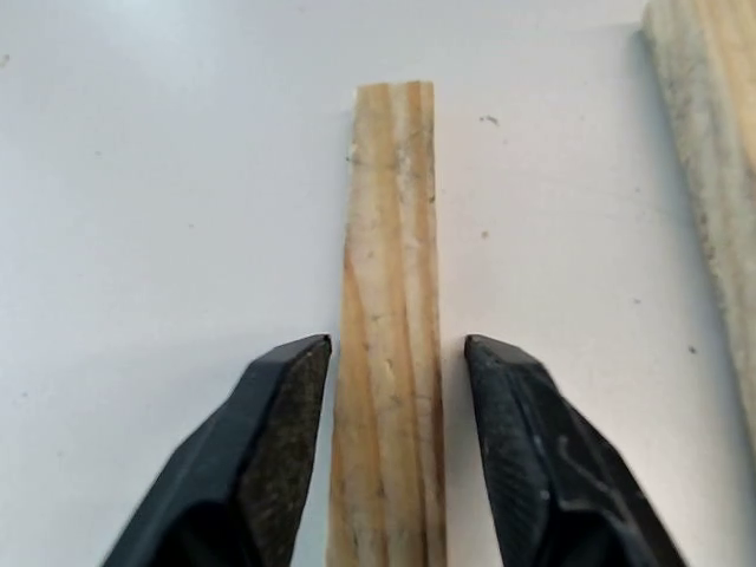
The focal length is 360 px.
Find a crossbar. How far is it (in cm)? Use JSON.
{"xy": [391, 238], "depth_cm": 10.1}
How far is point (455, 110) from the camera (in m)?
0.12
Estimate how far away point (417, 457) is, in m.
0.08
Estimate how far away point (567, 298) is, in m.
0.10
